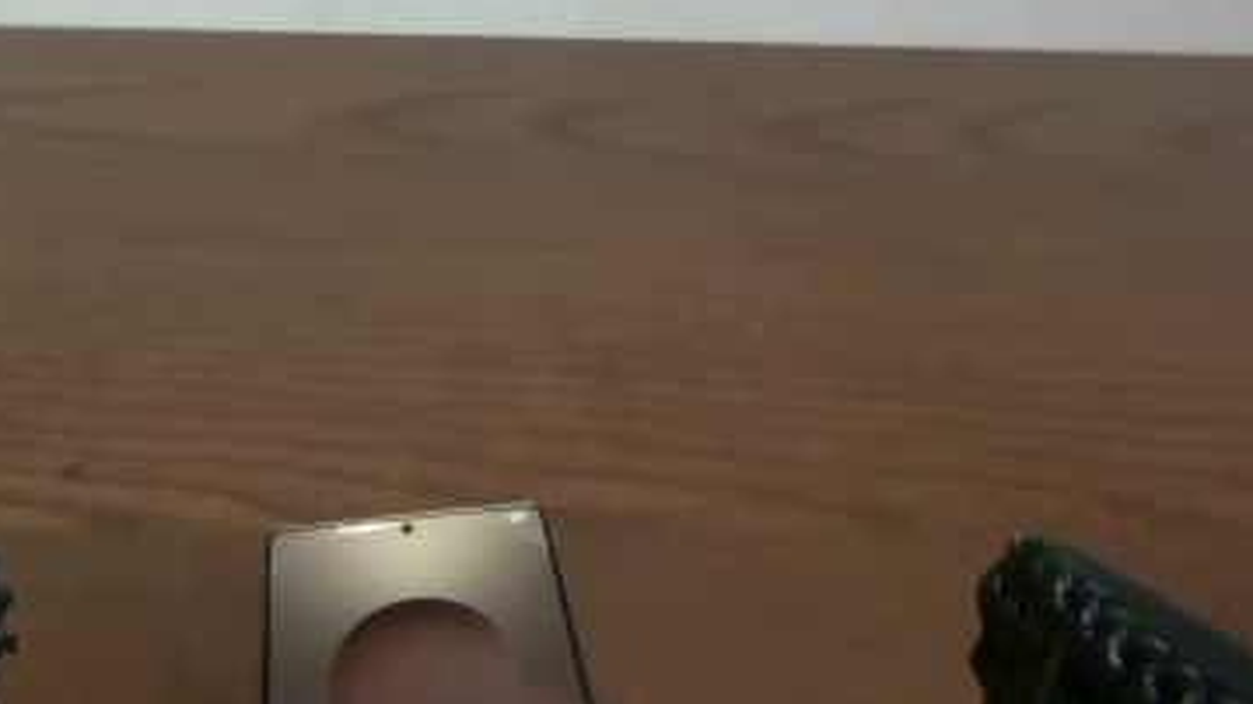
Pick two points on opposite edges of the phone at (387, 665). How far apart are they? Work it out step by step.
Real size ≈ 7.7 cm
Opposite edges: (267, 665), (582, 665)
Size in the image = 582 − 267 = 315 px
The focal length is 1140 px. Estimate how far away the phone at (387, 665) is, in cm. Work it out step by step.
Depth = focal length × real size ÷ size in the image = 1140 × 7.7 ÷ 315 = 27.9 cm
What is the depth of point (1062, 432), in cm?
36.1
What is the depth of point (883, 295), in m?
0.419
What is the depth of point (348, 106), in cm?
53.5
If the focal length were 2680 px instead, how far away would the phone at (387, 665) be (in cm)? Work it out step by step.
Depth = focal length × real size ÷ size in the image = 2680 × 7.7 ÷ 315 = 65.5 cm
